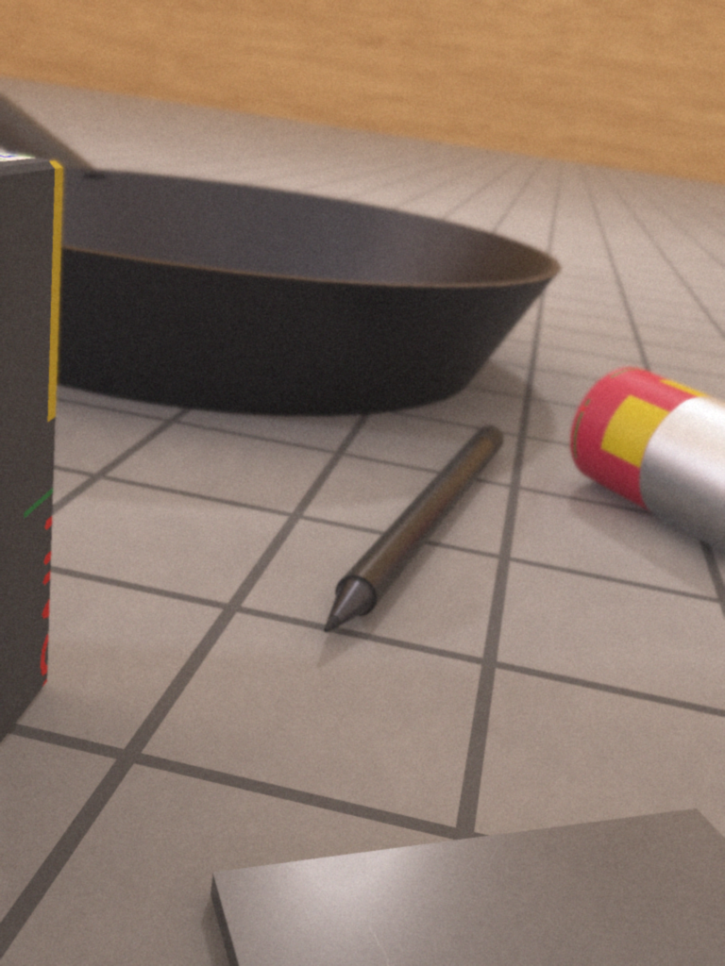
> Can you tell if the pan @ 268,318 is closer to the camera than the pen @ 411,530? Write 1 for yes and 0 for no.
0
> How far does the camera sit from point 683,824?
About 0.142 metres
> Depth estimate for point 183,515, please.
About 0.225 metres
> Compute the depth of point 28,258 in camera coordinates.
About 0.125 metres
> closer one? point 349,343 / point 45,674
Point 45,674
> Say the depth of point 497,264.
About 0.414 metres
